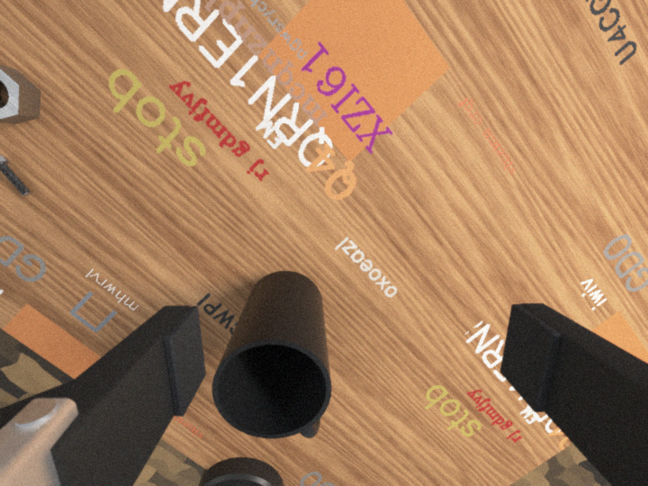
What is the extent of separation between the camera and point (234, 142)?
0.748ft

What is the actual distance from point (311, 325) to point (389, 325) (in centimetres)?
11.4

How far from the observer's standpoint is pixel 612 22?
22.0cm

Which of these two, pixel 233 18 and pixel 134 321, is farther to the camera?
pixel 134 321

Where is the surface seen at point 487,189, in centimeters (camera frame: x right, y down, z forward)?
(13.6, -4.4, 24.8)

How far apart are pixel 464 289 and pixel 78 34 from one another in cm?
35.5

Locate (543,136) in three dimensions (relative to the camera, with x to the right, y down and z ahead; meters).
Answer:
(0.175, -0.085, 0.239)

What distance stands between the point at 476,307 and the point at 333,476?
0.777 feet

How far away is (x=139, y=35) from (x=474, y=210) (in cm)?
28.4

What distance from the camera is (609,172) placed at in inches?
9.83

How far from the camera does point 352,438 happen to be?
309 millimetres

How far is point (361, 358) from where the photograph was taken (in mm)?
285

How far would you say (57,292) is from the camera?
252 millimetres

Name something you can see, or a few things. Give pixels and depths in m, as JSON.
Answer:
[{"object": "mug", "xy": [276, 373], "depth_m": 0.225}, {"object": "bolt", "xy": [13, 177], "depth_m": 0.221}, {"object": "nut", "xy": [19, 97], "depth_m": 0.198}]

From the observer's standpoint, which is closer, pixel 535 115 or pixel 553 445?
pixel 535 115

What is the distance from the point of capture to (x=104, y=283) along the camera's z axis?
0.25m

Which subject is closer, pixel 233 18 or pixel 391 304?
pixel 233 18

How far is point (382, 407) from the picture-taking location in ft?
0.99
